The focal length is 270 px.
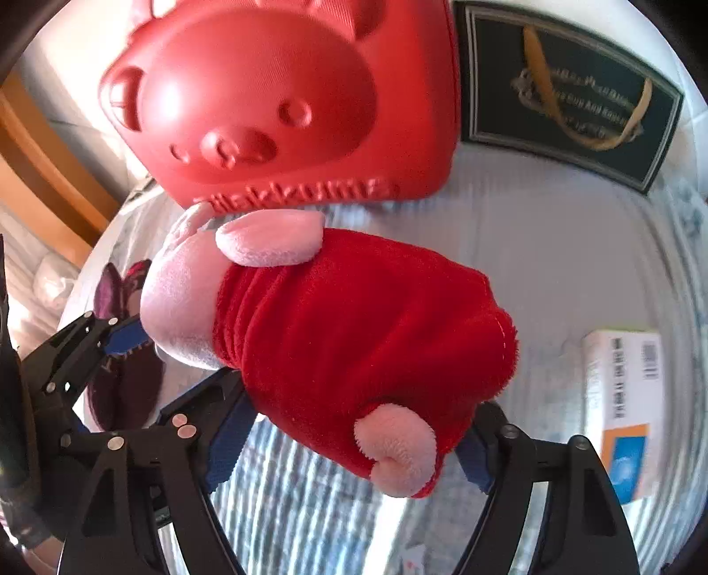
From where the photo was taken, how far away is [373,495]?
13.6 centimetres

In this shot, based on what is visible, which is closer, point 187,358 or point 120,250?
point 187,358

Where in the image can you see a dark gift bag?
[571,92]

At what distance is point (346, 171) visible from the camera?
0.597ft

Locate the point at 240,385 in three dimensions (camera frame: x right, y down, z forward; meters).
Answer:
(-0.039, 0.031, 0.091)

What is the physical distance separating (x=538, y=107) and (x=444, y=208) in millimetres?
162

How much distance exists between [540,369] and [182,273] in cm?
21.3

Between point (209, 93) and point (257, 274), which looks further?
point (209, 93)

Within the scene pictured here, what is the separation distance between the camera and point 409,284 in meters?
0.08

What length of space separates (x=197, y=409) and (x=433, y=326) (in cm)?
9.6

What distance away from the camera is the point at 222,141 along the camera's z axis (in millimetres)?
148

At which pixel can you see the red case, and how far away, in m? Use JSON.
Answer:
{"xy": [283, 97], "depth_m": 0.121}

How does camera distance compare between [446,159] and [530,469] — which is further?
[446,159]

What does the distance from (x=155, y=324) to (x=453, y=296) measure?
0.445 ft

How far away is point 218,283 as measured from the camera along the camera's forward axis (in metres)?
0.10

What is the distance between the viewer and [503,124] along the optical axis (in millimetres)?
210

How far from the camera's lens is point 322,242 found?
0.09m

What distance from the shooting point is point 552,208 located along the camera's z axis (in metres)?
0.19

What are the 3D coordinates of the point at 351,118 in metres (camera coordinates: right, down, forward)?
(0.002, -0.109, 0.137)
